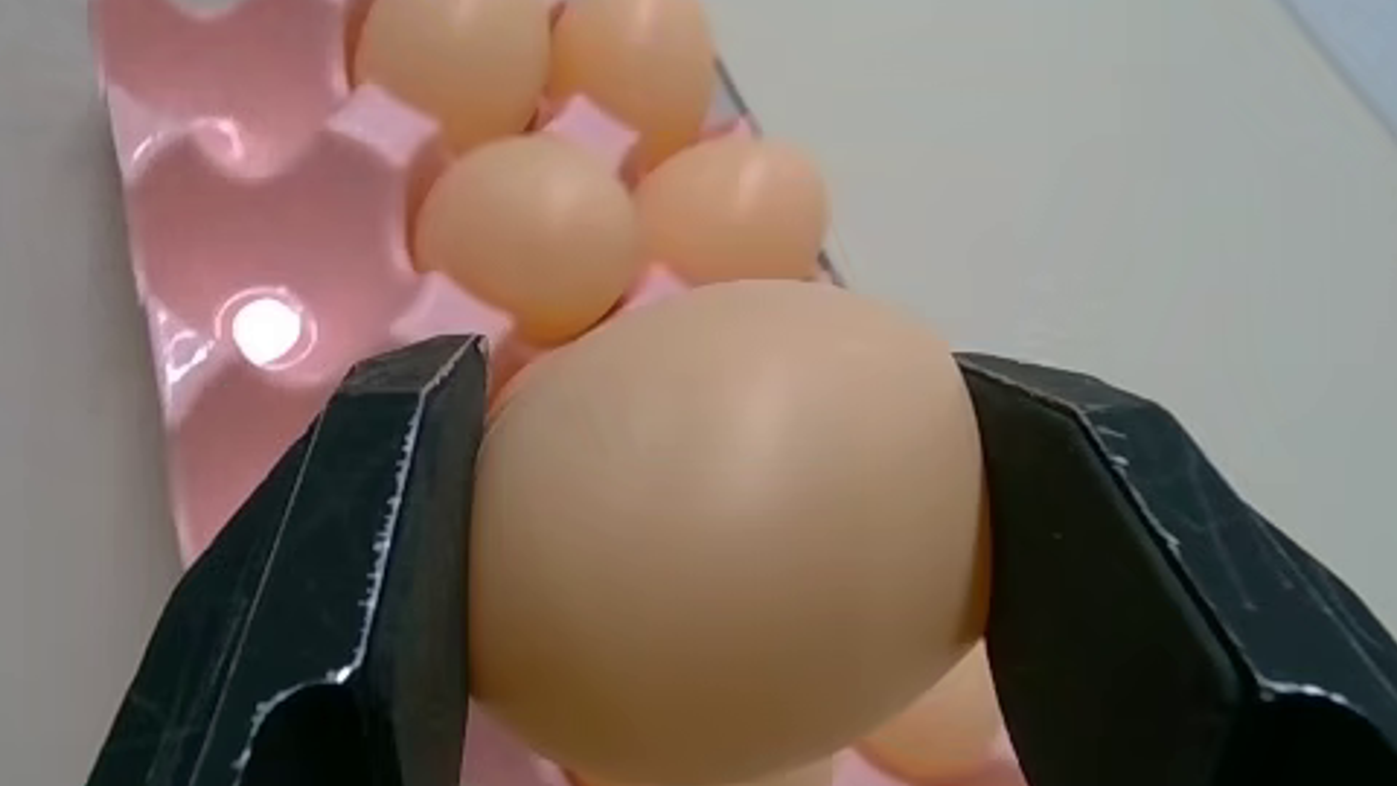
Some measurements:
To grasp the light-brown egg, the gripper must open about 38 mm.
